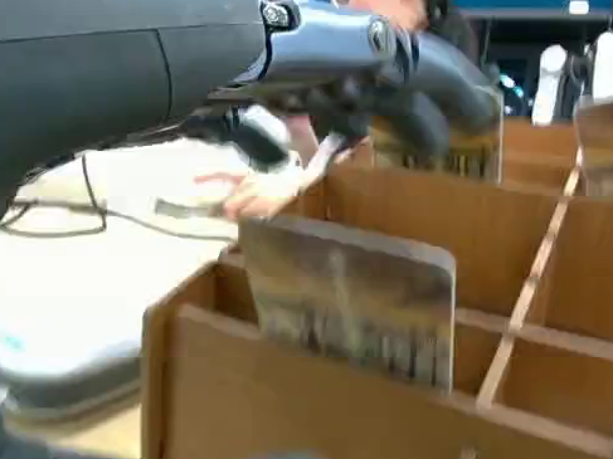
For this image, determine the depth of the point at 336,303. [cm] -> 13 centimetres.
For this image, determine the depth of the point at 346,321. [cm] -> 14 centimetres.
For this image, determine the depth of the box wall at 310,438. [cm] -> 15 centimetres.
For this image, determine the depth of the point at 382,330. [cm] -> 13 centimetres.
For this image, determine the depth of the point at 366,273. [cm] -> 12 centimetres.
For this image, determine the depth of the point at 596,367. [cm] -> 13 centimetres.
